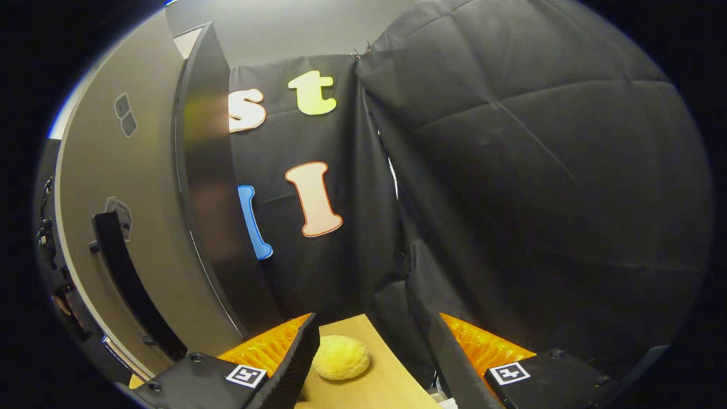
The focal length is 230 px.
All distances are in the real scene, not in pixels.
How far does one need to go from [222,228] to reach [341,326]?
2.062ft

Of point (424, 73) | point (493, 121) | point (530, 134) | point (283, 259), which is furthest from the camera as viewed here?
point (283, 259)

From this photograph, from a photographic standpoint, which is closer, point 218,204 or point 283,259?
point 218,204

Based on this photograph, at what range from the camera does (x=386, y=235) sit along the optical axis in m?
0.914

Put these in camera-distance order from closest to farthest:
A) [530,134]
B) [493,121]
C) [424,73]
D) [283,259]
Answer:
[530,134] → [493,121] → [424,73] → [283,259]

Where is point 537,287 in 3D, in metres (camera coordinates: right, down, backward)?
(0.423, 0.220, -0.413)

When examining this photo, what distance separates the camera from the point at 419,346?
85.4cm

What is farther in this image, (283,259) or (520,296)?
(283,259)

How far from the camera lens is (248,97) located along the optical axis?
77.9cm

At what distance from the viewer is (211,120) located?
1.293ft

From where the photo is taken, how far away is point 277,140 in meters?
0.824

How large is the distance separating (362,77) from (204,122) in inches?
31.54

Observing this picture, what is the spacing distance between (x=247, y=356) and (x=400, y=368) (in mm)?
616

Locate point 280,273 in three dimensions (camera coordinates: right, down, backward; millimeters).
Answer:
(-314, 288, -798)

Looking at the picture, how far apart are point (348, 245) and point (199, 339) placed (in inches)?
28.13

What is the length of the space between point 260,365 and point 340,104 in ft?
3.394

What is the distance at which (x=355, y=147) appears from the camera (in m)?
0.947

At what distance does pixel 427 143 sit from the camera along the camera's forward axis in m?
0.651

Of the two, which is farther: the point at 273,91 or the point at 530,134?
the point at 273,91

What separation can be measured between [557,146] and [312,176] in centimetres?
77.8

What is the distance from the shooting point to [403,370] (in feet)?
1.555

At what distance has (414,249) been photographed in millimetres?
889

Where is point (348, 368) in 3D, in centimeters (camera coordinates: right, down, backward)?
(-4.5, 47.2, -45.5)
